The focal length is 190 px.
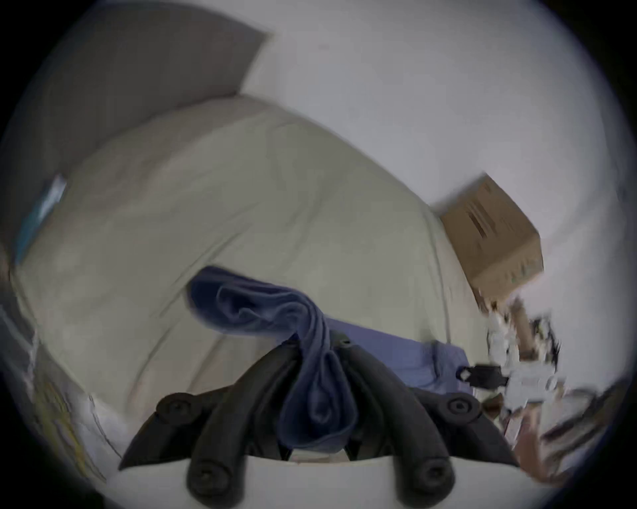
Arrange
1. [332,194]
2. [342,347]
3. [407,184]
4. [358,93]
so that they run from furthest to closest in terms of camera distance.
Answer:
1. [407,184]
2. [358,93]
3. [332,194]
4. [342,347]

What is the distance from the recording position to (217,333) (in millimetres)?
184

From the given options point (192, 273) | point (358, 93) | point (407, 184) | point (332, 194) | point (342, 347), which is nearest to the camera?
point (342, 347)

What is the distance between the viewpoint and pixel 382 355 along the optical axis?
0.278 metres

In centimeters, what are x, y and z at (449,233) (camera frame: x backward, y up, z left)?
(-104.1, 14.6, -85.6)

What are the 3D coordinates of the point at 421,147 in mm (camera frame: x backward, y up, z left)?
(-867, 620, -588)

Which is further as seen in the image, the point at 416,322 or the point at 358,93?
the point at 358,93

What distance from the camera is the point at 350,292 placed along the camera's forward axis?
0.335 metres

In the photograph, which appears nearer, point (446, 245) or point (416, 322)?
point (416, 322)

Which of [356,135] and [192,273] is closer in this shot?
[192,273]

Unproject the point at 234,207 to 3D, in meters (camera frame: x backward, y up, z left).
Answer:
(-0.300, 0.083, 0.146)

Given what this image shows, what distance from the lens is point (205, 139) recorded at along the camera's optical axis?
361 millimetres

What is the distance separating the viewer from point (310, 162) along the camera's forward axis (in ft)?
1.775

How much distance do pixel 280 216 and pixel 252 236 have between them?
3.04 inches

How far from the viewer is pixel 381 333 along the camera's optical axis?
31.2 cm

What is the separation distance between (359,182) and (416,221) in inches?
12.94

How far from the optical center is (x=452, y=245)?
98.1 cm

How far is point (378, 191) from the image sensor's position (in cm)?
70.9

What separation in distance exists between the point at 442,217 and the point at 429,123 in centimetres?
66.0

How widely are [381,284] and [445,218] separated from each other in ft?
3.593

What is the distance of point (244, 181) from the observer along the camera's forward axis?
348mm

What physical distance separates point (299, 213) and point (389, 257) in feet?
0.834

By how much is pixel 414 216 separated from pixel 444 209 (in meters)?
0.615
